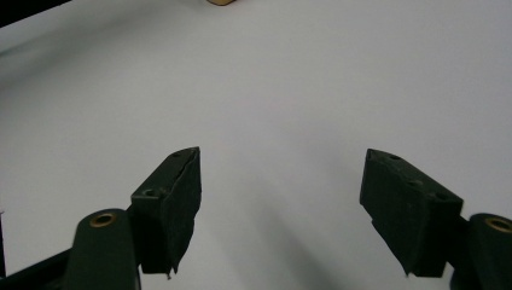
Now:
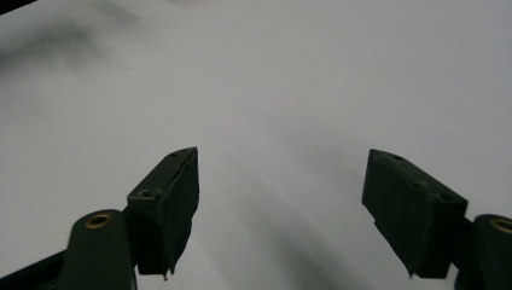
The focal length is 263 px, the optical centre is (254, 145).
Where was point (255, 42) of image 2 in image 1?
[279, 60]
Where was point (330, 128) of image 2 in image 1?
[353, 158]
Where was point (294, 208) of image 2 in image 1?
[314, 239]
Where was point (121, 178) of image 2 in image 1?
hidden
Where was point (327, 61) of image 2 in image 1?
[352, 85]
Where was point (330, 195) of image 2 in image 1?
[351, 229]
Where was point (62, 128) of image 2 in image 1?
[88, 136]
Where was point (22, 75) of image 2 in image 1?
[51, 78]
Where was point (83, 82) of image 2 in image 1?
[109, 90]
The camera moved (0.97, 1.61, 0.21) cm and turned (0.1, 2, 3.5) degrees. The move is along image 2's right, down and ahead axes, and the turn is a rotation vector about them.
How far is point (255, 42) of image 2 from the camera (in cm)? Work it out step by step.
Match in image 1: (279, 60)
Lens distortion: small
With the camera's turn undone = (279, 60) rotated by (-0.1, -2, -3.5) degrees = (265, 60)
Parallax in y = 60 - 42 = 18 px
Pixels from centre = 60 - 145 = -85 px
Depth = (focal length × move down - pixels from centre × move ahead) / parallax = (263 × 1.61 - (-85) × 0.21) / 18 = (423.43 - (-17.85)) / 18 = 441.28 / 18 = 24.5 cm
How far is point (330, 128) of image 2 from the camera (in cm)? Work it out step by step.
Match in image 1: (353, 158)
Lens distortion: small
With the camera's turn undone = (353, 158) rotated by (-0.1, -2, -3.5) degrees = (343, 153)
Parallax in y = 153 - 128 = 25 px
Pixels from centre = 153 - 145 = 8 px
Depth = (focal length × move down - pixels from centre × move ahead) / parallax = (263 × 1.61 - 8 × 0.21) / 25 = (423.43 - 1.68) / 25 = 421.75 / 25 = 16.9 cm
